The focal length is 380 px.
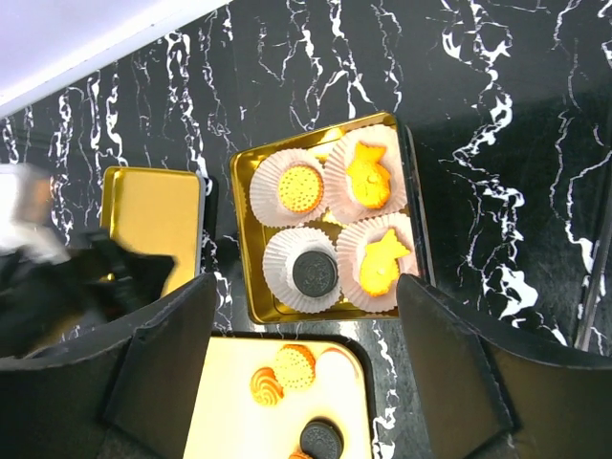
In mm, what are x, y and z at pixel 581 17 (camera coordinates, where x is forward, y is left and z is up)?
(286, -210, 166)

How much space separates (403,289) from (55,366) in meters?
0.111

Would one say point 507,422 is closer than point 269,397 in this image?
Yes

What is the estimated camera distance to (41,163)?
1.970 ft

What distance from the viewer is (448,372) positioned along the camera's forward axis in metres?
0.095

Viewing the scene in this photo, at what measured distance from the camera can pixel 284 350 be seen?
392mm

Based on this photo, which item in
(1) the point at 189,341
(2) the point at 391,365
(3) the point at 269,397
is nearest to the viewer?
(1) the point at 189,341

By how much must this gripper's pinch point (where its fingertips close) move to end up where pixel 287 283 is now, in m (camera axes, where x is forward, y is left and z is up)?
(0.234, 0.021, -0.032)

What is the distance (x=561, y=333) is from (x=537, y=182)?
0.403 feet

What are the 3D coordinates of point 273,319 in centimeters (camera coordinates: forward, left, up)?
(36.6, 3.6, -8.4)

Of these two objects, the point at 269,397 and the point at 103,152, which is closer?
the point at 269,397

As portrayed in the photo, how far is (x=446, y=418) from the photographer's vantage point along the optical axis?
9.8 centimetres

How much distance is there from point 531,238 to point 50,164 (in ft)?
2.197

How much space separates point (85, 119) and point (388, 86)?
1.484 ft

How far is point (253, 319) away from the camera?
0.368 m

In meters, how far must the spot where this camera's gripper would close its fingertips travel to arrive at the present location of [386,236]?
0.201

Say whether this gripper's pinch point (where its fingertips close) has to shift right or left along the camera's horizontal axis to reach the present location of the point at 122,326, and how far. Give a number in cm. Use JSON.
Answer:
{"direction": "left", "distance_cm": 4.5}

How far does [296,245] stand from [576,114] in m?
0.259

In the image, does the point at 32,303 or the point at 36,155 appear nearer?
the point at 32,303

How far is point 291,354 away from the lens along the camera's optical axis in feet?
1.274

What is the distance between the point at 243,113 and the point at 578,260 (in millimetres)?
353

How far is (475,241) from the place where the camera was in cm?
32.3

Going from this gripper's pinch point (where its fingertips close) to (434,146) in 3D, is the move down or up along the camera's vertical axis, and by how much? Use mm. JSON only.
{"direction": "up", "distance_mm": 97}

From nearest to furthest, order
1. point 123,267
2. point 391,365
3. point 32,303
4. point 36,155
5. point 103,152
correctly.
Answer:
point 32,303 < point 123,267 < point 391,365 < point 103,152 < point 36,155

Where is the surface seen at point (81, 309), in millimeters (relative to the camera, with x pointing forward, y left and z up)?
(301, 185, -61)

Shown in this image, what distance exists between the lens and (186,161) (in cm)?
46.4

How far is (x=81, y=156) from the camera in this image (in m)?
0.554
